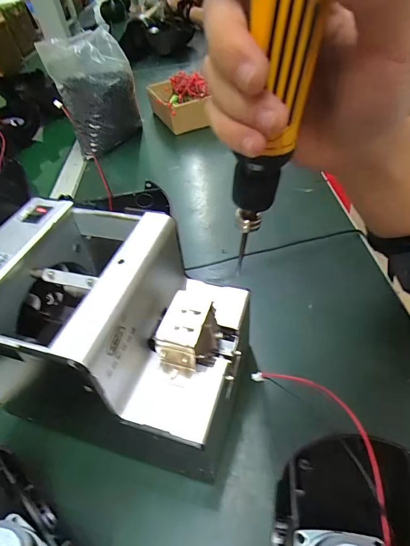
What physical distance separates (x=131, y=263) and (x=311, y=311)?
0.21m

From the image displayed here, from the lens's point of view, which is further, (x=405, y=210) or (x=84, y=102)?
(x=84, y=102)

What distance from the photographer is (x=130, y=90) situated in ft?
2.12

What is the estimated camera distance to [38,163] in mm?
823

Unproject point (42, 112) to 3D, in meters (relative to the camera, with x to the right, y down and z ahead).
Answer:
(-0.397, -0.393, 0.846)

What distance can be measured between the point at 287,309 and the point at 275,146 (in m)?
0.22

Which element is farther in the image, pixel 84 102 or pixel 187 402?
pixel 84 102

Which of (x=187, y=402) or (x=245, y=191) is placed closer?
(x=245, y=191)

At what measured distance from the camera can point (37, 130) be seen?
837 mm

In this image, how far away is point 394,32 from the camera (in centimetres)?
13.3

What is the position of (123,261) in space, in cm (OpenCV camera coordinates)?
(-5.0, -0.7, 21.6)

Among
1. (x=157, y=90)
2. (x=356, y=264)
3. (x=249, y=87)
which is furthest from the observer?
(x=157, y=90)

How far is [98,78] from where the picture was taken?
2.005 ft

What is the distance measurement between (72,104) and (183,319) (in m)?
0.58

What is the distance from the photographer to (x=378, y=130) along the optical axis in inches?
6.92

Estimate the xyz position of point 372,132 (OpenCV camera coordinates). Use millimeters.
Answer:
(86, -72, 177)

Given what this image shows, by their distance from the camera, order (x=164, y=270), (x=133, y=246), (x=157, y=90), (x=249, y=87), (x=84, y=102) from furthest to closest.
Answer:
(x=157, y=90) → (x=84, y=102) → (x=164, y=270) → (x=133, y=246) → (x=249, y=87)

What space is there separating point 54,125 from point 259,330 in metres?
0.80

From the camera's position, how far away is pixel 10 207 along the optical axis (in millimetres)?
507

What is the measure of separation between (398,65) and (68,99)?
0.63 m

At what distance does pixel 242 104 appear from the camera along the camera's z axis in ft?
0.49

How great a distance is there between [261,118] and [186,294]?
0.13 meters

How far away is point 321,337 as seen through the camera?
13.28 inches
